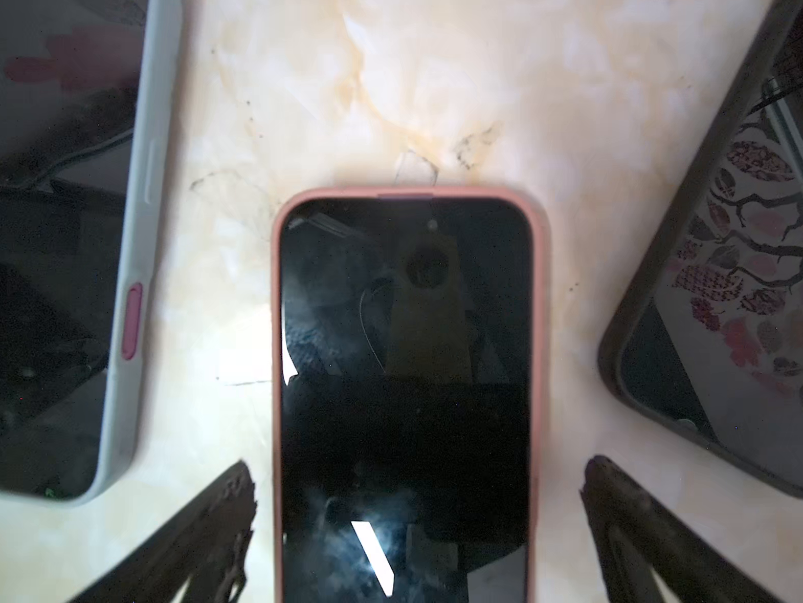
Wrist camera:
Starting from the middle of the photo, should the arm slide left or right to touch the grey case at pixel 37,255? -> left
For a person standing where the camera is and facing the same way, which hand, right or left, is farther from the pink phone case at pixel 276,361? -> right
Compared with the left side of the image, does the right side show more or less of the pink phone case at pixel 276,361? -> less
